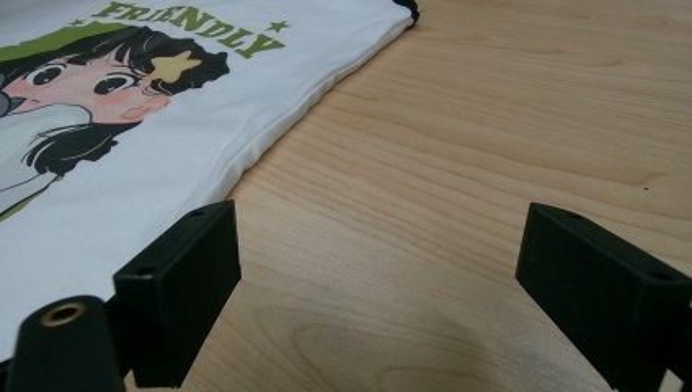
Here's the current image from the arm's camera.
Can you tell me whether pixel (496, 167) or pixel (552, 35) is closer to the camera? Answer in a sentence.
Pixel (496, 167) is closer to the camera.

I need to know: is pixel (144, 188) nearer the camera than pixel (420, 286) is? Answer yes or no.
no

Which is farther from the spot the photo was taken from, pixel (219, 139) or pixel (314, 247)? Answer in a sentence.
Pixel (219, 139) lies farther out.

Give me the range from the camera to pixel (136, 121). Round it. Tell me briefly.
Depth: 19 cm.

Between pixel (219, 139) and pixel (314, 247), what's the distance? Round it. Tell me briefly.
approx 8 cm

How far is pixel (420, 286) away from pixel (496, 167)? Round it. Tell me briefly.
~7 cm

